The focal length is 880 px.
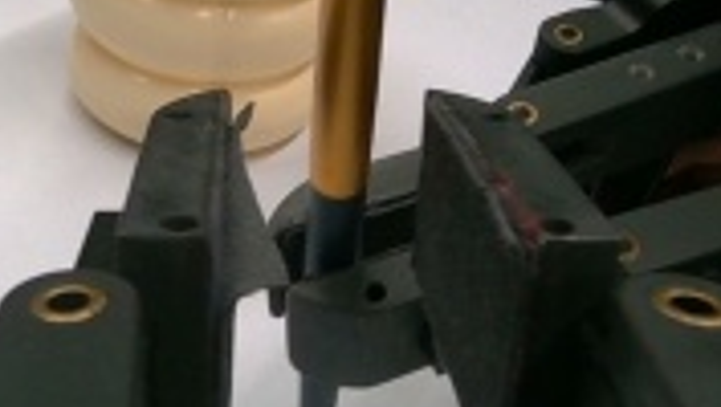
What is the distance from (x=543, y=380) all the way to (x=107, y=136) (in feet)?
0.898

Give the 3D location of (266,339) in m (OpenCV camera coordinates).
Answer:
(-0.028, 0.040, 0.262)

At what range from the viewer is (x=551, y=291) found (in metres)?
0.069

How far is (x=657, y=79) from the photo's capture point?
154 mm

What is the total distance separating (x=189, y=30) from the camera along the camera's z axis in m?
0.279

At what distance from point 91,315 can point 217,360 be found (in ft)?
0.050

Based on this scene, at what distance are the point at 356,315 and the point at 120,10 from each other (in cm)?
19.6

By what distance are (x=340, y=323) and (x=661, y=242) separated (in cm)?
4.8

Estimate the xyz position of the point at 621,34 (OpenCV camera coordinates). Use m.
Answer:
(0.046, -0.030, 0.163)

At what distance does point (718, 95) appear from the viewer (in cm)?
16.1

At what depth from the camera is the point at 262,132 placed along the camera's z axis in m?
0.315

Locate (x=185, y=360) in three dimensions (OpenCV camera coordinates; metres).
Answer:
(-0.016, 0.014, 0.079)

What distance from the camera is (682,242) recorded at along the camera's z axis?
0.435 feet

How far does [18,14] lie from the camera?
0.378 m

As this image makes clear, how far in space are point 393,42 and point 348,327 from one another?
31.7 centimetres

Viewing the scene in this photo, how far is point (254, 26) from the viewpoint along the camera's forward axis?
28.3 centimetres

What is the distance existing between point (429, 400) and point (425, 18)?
0.807ft

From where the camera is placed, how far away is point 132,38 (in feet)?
0.934
